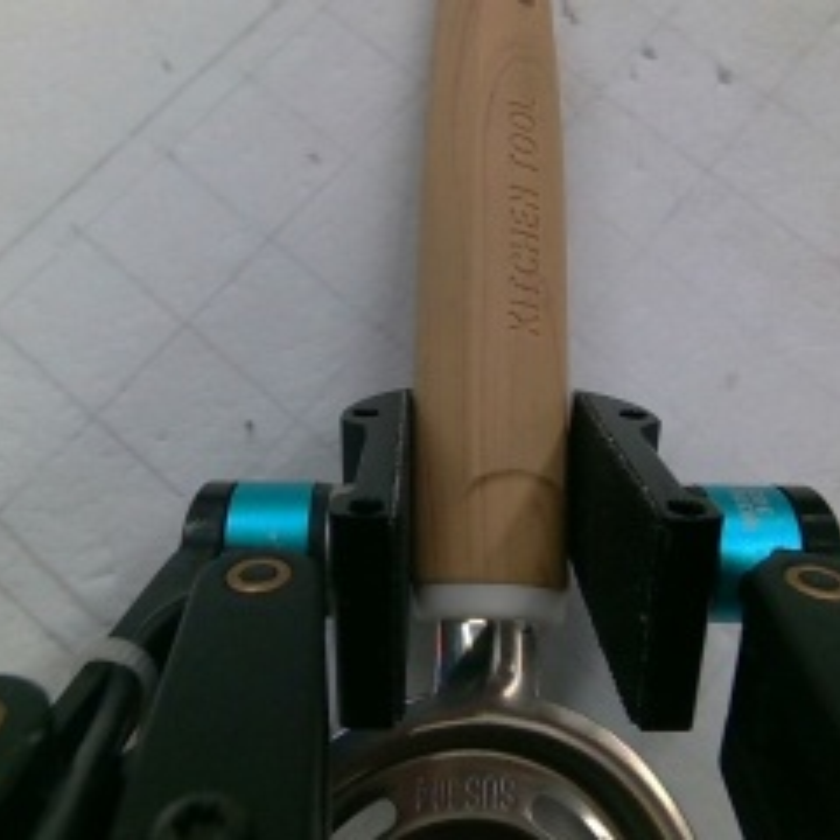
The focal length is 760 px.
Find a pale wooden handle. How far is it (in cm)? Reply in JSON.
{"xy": [495, 341], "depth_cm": 9.0}
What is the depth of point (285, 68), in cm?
13.2
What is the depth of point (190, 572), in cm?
7.3
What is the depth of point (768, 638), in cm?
6.3
